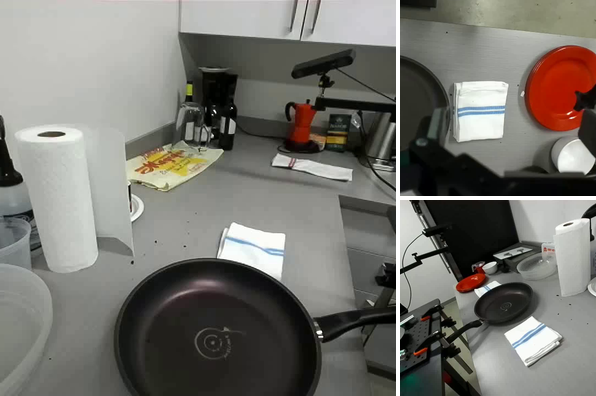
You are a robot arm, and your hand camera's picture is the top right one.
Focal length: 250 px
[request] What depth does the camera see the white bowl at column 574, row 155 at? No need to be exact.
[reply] About 75 cm.
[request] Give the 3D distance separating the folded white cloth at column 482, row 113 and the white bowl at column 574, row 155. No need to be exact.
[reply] I get 32 cm.
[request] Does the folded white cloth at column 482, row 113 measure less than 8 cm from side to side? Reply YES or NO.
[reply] NO
